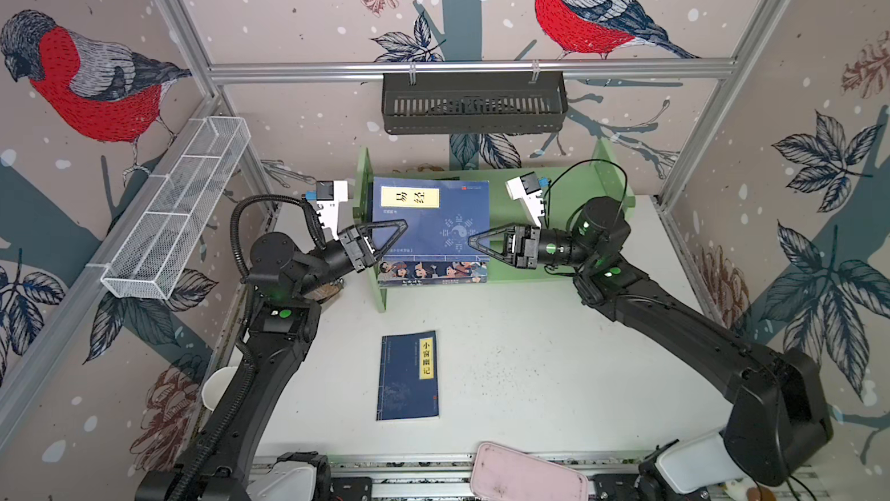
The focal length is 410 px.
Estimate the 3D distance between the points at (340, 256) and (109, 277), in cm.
36.9
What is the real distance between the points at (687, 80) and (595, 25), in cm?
27.0
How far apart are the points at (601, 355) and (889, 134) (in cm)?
60.9
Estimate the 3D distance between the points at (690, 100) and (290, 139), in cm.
102.7
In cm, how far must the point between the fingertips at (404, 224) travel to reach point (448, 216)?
7.1
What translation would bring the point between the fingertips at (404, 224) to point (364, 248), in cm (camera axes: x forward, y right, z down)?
-4.0, -5.5, 3.6
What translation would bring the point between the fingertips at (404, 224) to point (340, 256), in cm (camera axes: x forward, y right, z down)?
-5.0, -8.9, 4.7
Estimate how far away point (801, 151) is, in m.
0.770
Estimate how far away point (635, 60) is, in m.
0.951
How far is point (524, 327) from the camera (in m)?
0.966
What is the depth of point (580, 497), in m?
0.722
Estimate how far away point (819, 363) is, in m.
0.744
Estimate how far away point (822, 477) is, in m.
0.767
